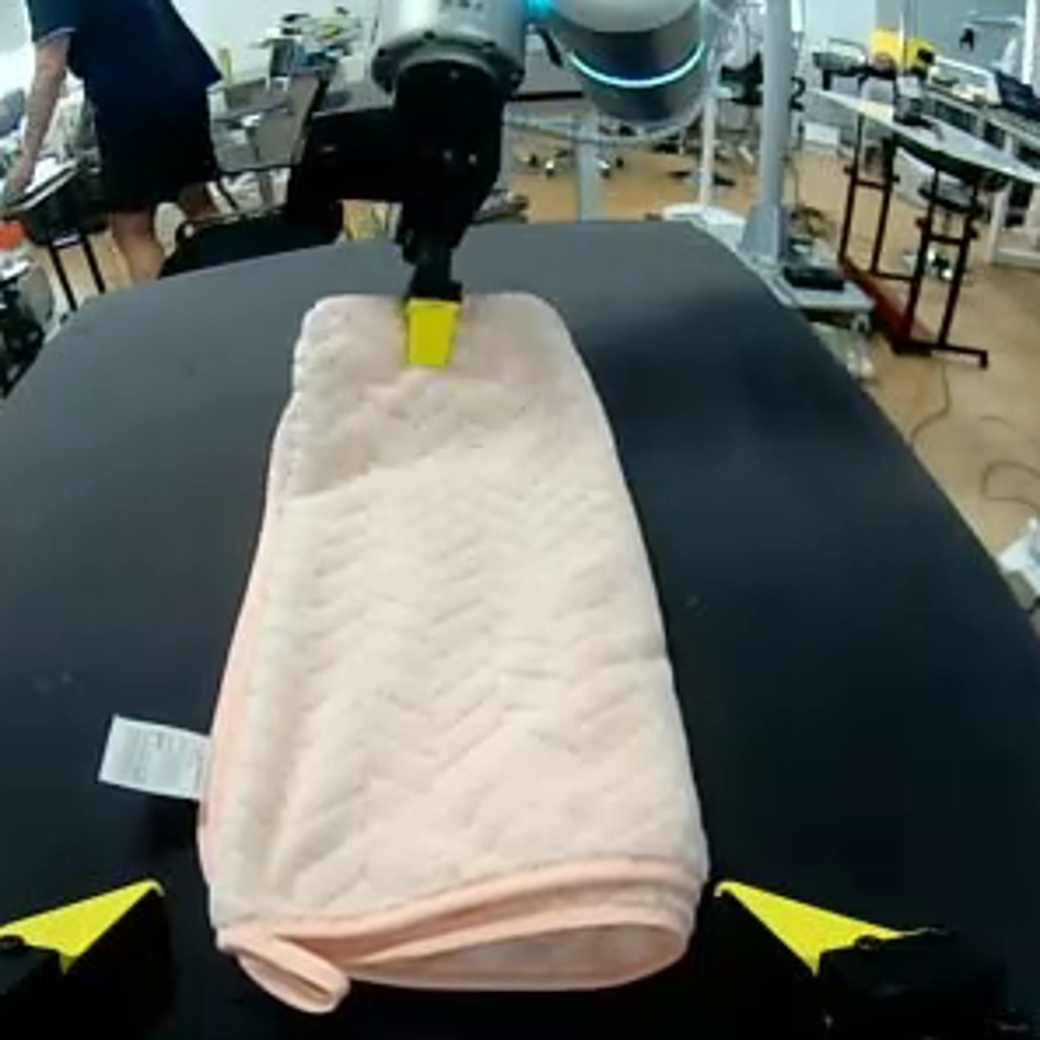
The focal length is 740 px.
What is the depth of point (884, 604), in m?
0.31
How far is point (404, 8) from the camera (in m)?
0.32
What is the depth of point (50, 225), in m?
2.25
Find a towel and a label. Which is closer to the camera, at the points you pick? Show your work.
Towel: at (449, 789), depth: about 22.3 cm
Label: at (162, 761), depth: about 27.5 cm
Comparison: 22.3 < 27.5
Answer: towel
